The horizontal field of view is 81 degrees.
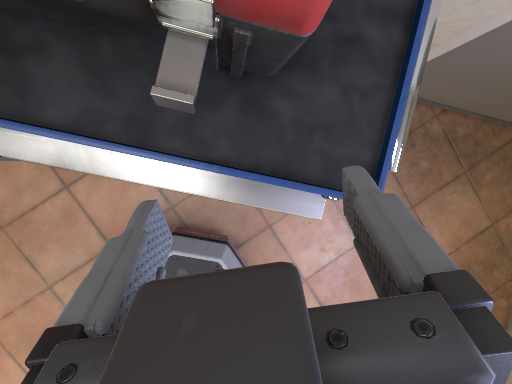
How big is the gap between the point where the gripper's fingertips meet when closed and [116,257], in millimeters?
70

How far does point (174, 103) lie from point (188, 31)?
0.053m

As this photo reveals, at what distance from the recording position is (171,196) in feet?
4.152

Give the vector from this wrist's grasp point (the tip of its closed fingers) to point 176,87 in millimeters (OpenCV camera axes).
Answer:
(-55, -82, 54)

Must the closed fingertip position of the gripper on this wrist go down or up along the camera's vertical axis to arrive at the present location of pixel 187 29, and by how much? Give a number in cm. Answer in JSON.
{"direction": "up", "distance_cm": 12.3}

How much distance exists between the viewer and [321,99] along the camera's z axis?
330 millimetres

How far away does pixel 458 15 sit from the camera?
69.4 cm

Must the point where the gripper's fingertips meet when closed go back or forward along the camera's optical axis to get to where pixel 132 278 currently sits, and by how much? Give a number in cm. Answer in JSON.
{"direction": "back", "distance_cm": 4.1}

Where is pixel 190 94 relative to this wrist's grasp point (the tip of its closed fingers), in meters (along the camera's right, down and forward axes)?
(-0.044, -0.075, 0.050)

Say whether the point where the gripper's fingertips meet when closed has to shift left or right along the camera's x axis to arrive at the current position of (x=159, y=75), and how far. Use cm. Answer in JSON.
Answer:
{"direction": "left", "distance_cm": 6.7}

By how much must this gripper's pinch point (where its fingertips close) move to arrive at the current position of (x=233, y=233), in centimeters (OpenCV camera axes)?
(-9.7, 17.6, 115.3)

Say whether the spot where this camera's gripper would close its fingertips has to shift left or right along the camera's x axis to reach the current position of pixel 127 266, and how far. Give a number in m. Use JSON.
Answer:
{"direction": "left", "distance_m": 0.047}

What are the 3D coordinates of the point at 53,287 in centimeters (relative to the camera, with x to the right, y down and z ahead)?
(-85.3, 40.2, 125.1)

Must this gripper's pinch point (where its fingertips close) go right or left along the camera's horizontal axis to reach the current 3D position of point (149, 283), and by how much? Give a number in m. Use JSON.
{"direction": "left", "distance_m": 0.018}

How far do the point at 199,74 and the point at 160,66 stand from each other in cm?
2.8

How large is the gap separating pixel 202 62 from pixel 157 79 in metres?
0.035

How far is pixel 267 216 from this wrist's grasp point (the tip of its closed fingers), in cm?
116.7

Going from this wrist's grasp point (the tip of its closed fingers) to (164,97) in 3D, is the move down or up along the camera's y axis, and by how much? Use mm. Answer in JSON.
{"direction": "up", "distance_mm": 72}

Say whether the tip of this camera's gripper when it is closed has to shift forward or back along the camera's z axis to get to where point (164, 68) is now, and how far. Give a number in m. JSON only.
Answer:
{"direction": "forward", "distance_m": 0.054}

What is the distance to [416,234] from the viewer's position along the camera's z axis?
9.8 centimetres
